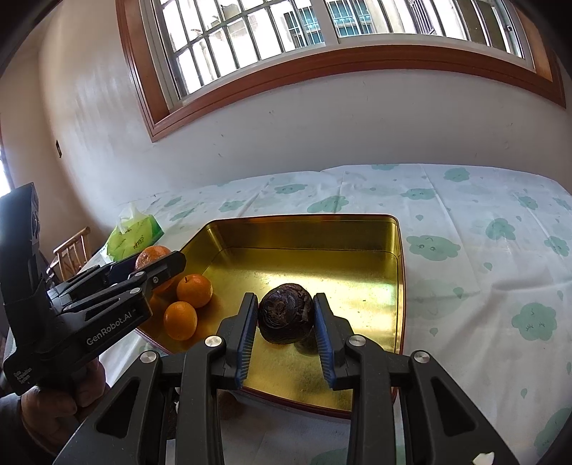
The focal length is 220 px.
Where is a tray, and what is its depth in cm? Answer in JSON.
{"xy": [348, 257], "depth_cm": 23.4}
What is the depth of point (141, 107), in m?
0.637
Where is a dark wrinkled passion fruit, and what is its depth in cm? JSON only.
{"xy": [286, 309], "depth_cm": 10.8}
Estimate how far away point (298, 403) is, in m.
0.089
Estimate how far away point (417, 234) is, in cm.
23.3
